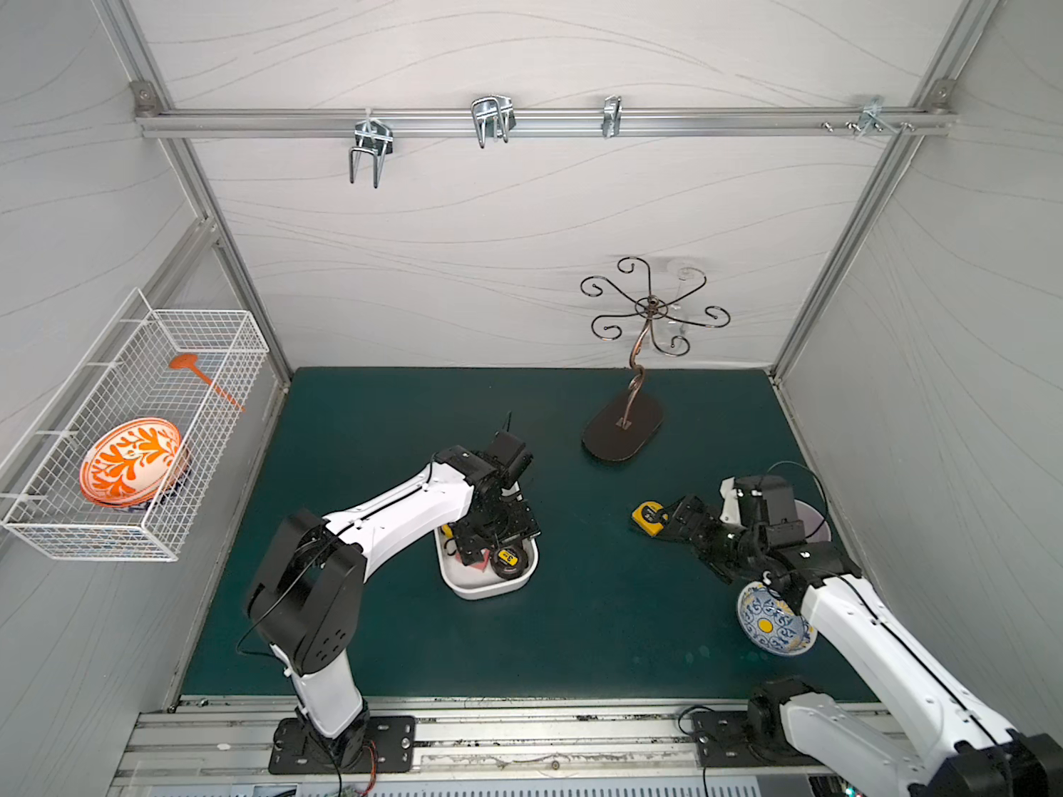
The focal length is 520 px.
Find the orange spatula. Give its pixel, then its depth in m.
(181, 360), 0.796 m
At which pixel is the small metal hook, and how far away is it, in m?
(612, 117), 0.800 m
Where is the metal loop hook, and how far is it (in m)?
(493, 115), 0.782 m
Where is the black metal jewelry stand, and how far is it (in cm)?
(623, 430), 111.0 cm
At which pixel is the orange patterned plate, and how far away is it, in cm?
(133, 458), 65.1 cm
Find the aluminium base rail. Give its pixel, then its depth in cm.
(169, 743), 76.1 cm
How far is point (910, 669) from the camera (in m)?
0.468
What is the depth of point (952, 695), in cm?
44.5
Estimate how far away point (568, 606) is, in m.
0.892
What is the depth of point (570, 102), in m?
0.825
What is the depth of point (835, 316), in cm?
109.6
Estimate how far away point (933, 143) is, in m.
0.838
